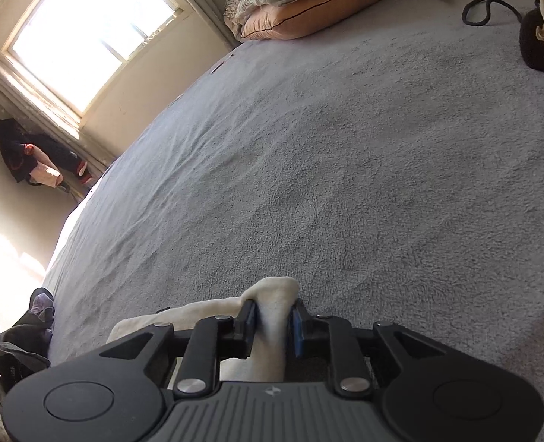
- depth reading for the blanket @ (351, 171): 7.5 inches.
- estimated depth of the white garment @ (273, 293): 4.8 inches.
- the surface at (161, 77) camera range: 78.4 inches.
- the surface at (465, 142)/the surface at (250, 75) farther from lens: The surface at (250, 75).
